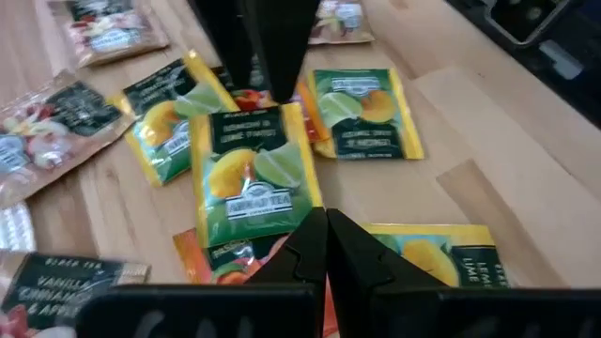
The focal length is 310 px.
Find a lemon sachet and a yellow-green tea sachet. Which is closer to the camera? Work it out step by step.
Lemon sachet: pixel (182, 93), depth ≈ 19.0 cm
Yellow-green tea sachet: pixel (254, 169), depth ≈ 16.3 cm
Compare the depths: 16.3 < 19.0
Answer: yellow-green tea sachet
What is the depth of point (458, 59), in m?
0.237
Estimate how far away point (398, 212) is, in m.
0.170
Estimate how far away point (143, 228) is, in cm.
15.6
